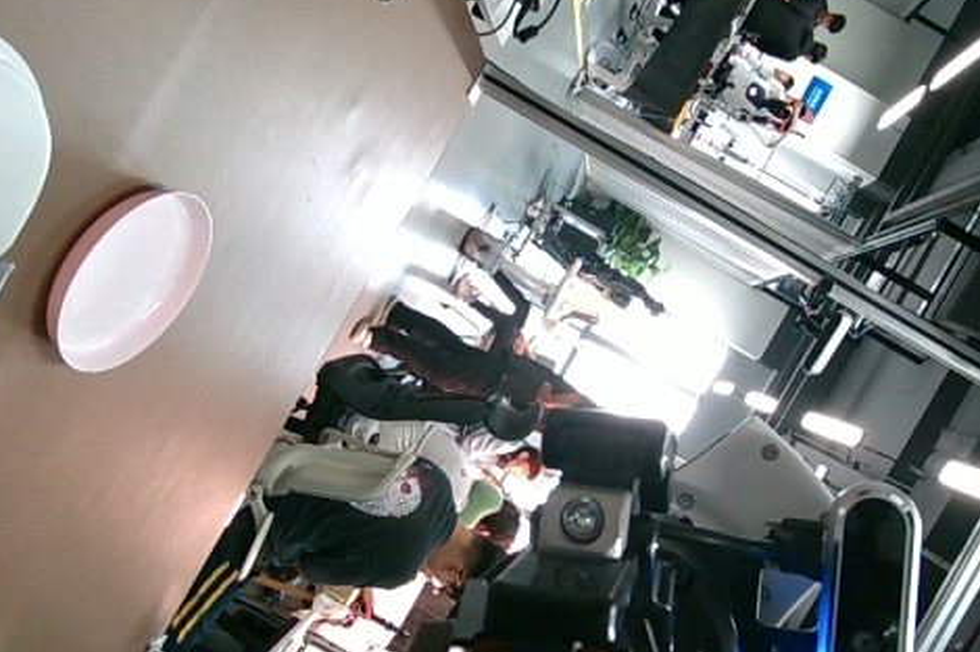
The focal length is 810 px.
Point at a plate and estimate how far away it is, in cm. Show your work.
Position in the image: (128, 278)
Edges: (65, 361), (190, 195)
Apparent size = sqrt((190 - 65)^2 + (361 - 195)^2) = 208 px
Real size: about 18.3 cm
Depth = focal length * real size / apparent size = 810 * 18.3 / 208 = 71.3 cm
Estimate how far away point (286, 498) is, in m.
2.33
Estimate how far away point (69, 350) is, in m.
0.70
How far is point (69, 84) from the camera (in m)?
0.56
